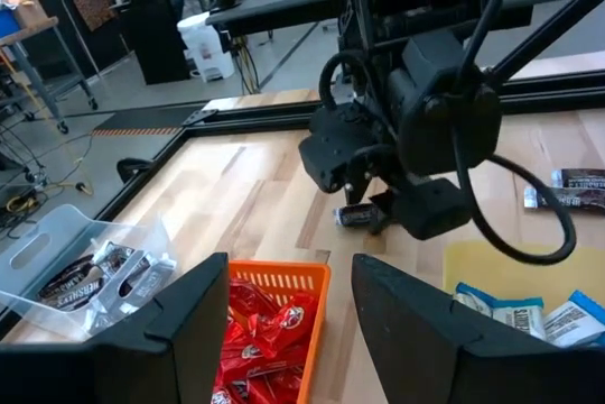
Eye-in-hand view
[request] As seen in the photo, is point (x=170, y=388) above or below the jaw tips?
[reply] below
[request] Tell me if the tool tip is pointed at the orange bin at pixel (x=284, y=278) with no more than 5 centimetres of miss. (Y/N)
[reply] N
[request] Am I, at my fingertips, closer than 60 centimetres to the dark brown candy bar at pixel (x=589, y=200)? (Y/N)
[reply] Y
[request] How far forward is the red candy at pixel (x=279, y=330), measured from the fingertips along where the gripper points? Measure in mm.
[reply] 131 millimetres
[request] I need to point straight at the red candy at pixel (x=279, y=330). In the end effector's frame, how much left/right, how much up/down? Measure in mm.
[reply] 5 millimetres right, 128 millimetres down
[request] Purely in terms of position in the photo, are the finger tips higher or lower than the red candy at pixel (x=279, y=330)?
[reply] higher
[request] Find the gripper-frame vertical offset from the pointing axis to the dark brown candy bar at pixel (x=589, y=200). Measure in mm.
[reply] 57 millimetres down
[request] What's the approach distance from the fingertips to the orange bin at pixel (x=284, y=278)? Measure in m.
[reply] 0.192 metres
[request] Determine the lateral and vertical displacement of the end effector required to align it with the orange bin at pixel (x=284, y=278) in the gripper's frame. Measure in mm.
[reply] 12 millimetres right, 120 millimetres down
